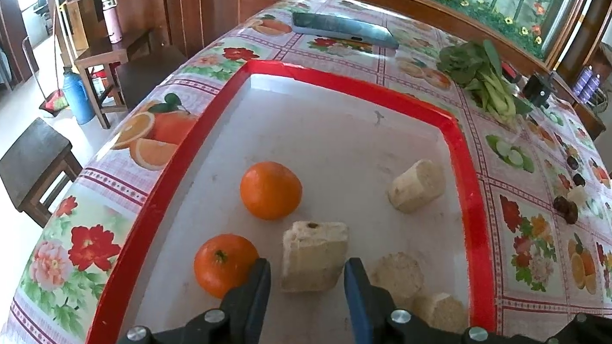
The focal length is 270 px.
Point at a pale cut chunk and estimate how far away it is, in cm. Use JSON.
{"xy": [315, 249], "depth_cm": 11.9}
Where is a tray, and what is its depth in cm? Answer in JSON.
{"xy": [344, 134], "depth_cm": 21.2}
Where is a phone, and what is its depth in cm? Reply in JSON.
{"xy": [306, 23], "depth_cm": 32.4}
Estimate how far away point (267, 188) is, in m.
0.139
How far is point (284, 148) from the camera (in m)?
0.194
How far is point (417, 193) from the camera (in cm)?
15.5
